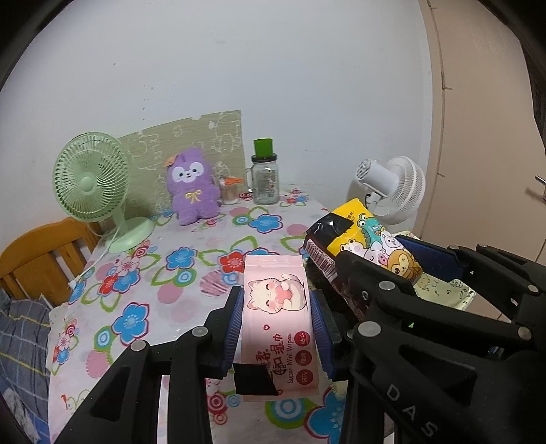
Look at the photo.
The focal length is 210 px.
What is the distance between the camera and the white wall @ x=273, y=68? 20.2 in.
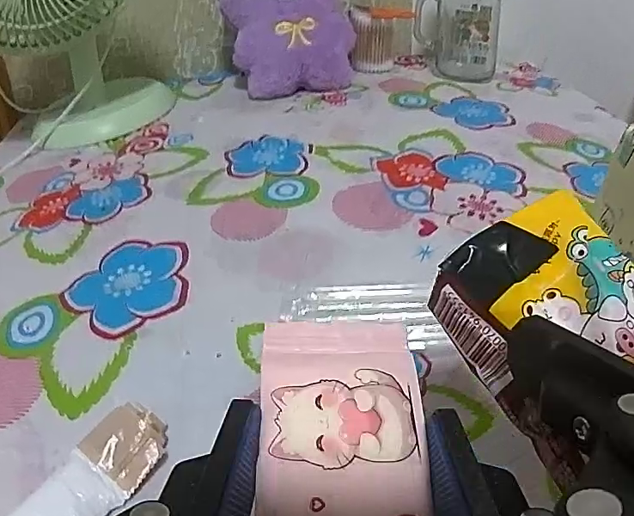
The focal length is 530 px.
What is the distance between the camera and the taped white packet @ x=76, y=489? 7.2 in.
